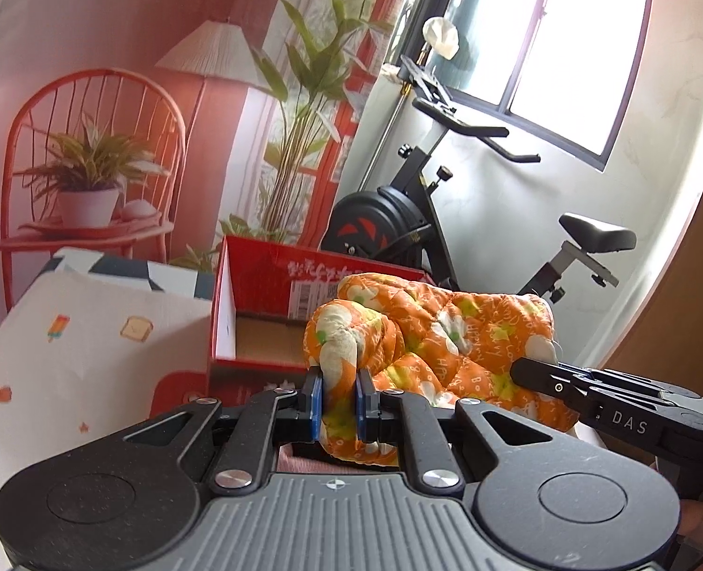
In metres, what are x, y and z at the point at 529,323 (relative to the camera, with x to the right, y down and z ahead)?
(0.122, 0.025, 0.217)

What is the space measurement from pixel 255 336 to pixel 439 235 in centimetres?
82.3

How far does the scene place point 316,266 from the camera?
0.48m

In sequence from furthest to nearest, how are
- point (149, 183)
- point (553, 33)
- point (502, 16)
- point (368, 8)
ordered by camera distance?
point (502, 16) → point (553, 33) → point (368, 8) → point (149, 183)

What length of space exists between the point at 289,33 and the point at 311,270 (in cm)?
58.3

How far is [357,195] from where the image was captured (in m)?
1.32

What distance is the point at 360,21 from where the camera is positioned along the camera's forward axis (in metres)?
0.73

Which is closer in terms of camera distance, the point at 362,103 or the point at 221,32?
the point at 221,32

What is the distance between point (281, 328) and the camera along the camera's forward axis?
501 mm

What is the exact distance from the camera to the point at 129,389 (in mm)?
323

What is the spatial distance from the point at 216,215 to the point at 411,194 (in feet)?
2.20

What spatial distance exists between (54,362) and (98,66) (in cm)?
52.0

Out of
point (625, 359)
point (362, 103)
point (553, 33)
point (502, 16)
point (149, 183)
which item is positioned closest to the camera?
point (625, 359)

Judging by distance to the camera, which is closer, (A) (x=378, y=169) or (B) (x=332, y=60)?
(B) (x=332, y=60)

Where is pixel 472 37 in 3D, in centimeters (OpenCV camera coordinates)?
(59.5, -119.8, 131.0)

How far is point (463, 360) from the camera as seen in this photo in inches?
8.62

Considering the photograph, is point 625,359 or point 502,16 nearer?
point 625,359

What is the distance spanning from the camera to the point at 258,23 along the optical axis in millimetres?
579

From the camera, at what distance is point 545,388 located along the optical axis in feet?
0.61

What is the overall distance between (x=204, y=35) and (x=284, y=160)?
39.6 centimetres

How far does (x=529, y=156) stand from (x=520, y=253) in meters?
0.36

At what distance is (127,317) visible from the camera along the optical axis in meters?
0.41

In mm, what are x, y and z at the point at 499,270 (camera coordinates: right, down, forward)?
(571, -59, 1266)
